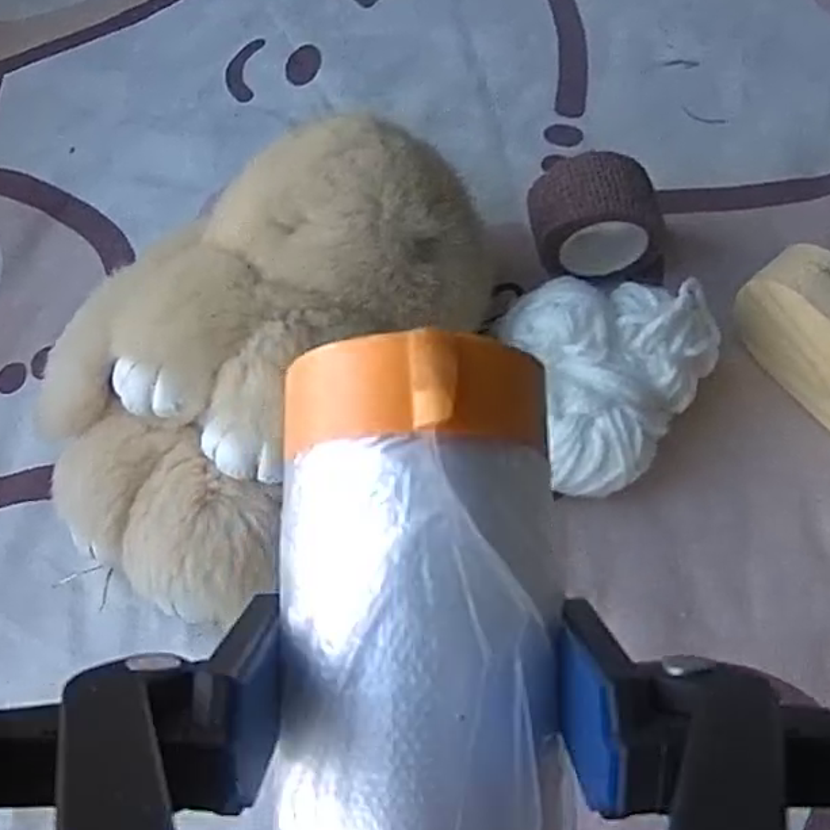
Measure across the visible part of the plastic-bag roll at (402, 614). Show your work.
Actual span ~ 3.7 cm
Opposite edges: (282, 609), (554, 621)
Span in pixels = sqrt((554 - 282)**2 + (621 - 609)**2) = 272 px
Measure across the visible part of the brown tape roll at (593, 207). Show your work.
Actual span ~ 4.4 cm
Opposite edges: (528, 214), (662, 218)
Span in pixels = sqrt((662 - 528)**2 + (218 - 214)**2) = 134 px
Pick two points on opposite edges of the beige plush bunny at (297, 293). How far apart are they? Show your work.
Actual span ~ 14.7 cm
Opposite edges: (93, 552), (418, 141)
Span in pixels = sqrt((418 - 93)**2 + (552 - 141)**2) = 524 px
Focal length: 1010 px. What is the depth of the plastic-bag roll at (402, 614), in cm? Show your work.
Depth = focal length * actual span / span in pixels = 1010 * 3.7 / 272 = 13.7 cm
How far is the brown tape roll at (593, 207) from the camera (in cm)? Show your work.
Depth = focal length * actual span / span in pixels = 1010 * 4.4 / 134 = 33.2 cm
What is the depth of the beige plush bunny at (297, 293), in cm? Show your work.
Depth = focal length * actual span / span in pixels = 1010 * 14.7 / 524 = 28.3 cm
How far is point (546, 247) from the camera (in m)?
0.325
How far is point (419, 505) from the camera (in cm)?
13.4
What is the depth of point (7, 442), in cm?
31.9
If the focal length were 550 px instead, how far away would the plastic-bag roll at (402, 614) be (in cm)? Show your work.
Depth = focal length * actual span / span in pixels = 550 * 3.7 / 272 = 7.5 cm
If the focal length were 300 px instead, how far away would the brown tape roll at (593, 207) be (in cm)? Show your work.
Depth = focal length * actual span / span in pixels = 300 * 4.4 / 134 = 9.9 cm
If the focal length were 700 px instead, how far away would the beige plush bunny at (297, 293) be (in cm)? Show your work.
Depth = focal length * actual span / span in pixels = 700 * 14.7 / 524 = 19.6 cm
